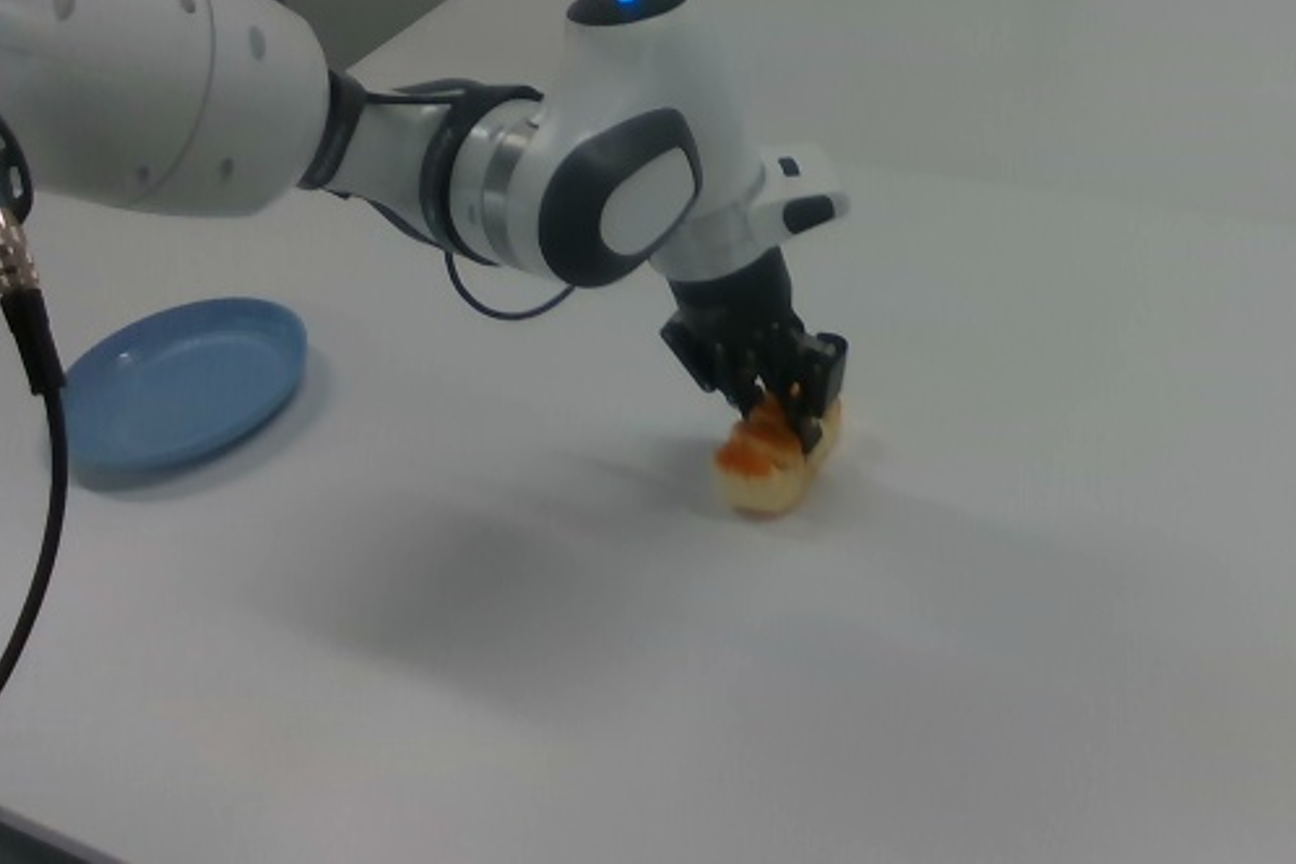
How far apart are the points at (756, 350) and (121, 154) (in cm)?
46.6
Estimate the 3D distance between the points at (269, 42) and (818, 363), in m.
0.437
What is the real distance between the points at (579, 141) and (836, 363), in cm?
26.0
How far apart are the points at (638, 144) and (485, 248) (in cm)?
10.6
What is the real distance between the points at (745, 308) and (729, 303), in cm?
1.1
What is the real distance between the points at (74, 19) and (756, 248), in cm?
44.2
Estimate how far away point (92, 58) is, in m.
0.602
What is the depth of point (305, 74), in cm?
67.7
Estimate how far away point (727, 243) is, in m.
0.939
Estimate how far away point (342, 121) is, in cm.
83.4
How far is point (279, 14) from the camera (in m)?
0.679
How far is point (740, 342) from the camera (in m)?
1.026
